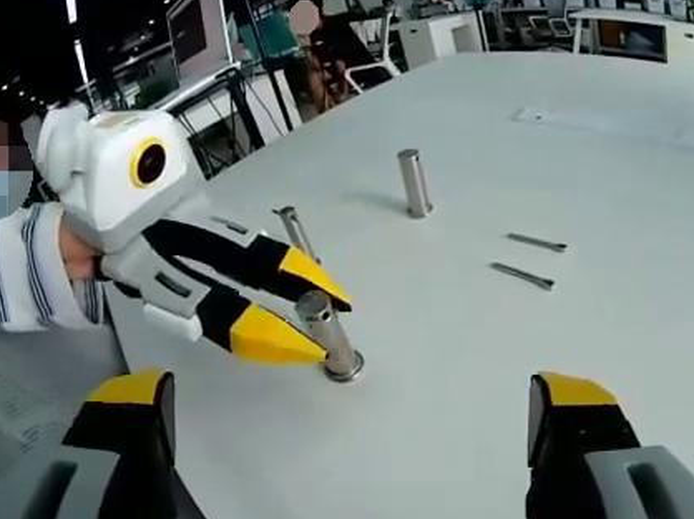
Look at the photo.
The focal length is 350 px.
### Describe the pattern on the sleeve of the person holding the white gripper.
Dark stripes on white

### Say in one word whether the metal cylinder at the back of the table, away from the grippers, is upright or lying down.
Upright

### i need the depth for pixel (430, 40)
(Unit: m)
2.82 m

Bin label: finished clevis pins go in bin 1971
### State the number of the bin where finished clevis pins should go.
Bin 1971

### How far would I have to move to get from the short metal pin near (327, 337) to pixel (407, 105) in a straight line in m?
0.57 m

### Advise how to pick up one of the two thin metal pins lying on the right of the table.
Pinch it gently across its thin shaft

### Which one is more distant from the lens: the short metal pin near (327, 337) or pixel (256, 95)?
pixel (256, 95)

